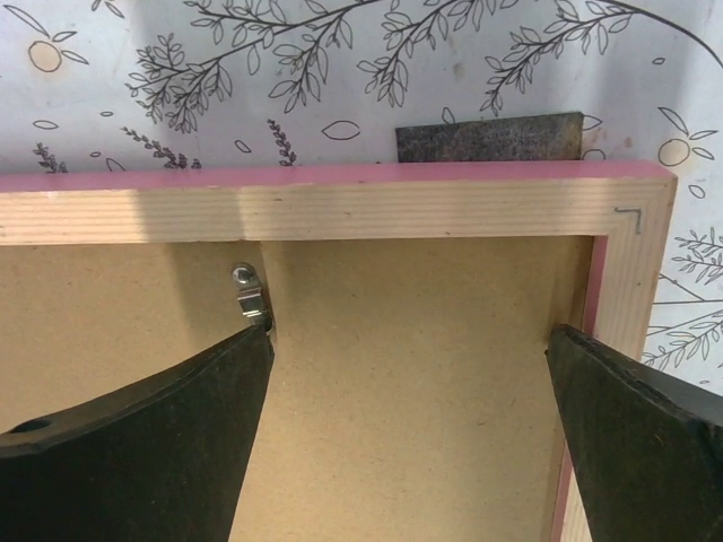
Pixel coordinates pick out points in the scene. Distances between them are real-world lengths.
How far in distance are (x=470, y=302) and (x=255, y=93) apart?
0.284 feet

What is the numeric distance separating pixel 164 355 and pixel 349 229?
0.084m

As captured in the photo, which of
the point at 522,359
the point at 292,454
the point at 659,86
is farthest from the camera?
the point at 292,454

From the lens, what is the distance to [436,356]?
0.158 m

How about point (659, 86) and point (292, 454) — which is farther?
point (292, 454)

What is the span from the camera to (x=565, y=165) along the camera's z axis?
0.420ft

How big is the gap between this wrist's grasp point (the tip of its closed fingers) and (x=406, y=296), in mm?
12

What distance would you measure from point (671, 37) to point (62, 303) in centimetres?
19.5

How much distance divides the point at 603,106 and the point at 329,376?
0.118 m

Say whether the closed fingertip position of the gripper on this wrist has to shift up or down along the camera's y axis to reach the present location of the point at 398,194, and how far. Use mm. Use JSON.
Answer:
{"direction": "up", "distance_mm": 39}

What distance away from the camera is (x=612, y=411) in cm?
9.7

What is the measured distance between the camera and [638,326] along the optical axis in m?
0.131

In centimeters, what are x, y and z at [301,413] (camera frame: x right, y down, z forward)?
(-2.1, 5.0, 17.4)

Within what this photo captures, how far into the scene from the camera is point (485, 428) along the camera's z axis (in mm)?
168

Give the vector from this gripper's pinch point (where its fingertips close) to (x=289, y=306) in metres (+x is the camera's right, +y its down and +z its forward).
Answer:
(-0.036, -0.009, 0.008)

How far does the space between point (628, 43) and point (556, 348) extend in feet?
0.277

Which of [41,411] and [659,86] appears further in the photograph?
[41,411]

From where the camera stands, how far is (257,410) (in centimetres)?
13.9

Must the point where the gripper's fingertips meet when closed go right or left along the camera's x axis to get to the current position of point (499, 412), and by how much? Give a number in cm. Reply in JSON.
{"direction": "right", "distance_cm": 3.4}

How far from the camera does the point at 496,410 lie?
0.164m

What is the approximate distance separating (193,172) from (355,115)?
0.050 metres

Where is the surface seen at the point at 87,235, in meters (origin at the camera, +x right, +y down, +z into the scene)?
(-0.074, -0.010, 0.140)

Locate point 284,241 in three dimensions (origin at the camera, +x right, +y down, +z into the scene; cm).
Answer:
(-2.2, -0.9, 14.6)

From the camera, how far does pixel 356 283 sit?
150mm

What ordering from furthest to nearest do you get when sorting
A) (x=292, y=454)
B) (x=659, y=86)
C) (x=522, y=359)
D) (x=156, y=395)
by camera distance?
(x=292, y=454), (x=522, y=359), (x=659, y=86), (x=156, y=395)

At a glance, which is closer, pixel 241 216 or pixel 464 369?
pixel 241 216

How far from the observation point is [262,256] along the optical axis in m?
0.149
